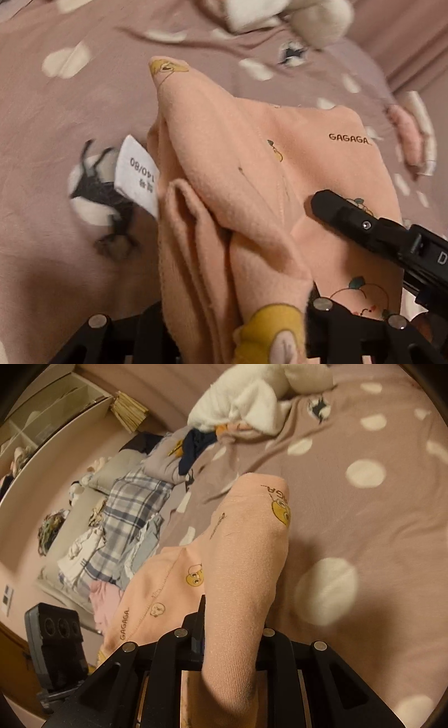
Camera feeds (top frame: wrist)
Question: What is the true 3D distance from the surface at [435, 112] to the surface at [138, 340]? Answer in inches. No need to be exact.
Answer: 68

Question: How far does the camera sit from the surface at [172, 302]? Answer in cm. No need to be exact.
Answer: 7

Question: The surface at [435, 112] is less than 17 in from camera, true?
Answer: Nope.

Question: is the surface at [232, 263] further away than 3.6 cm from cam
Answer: Yep.

